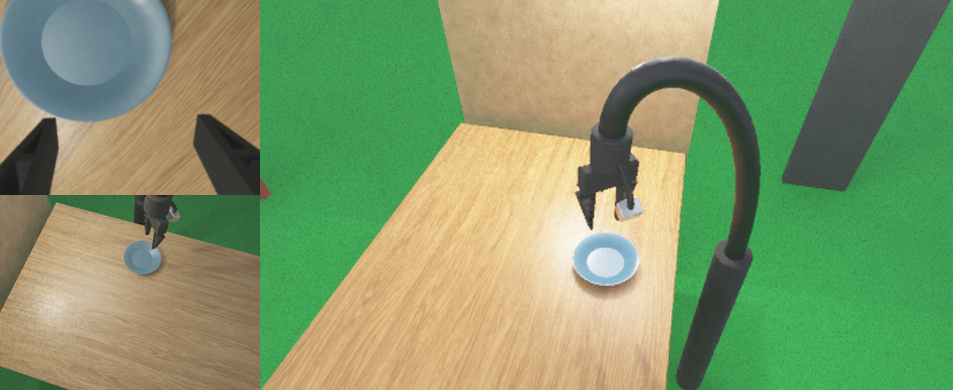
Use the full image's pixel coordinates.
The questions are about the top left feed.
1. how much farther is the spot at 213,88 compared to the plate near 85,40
5.1 cm.
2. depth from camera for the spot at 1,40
The spot at 1,40 sits about 22.0 cm away.
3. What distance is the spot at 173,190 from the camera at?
The camera is 37.1 cm from the spot at 173,190.
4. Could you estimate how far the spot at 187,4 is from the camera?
24.9 cm, roughly.
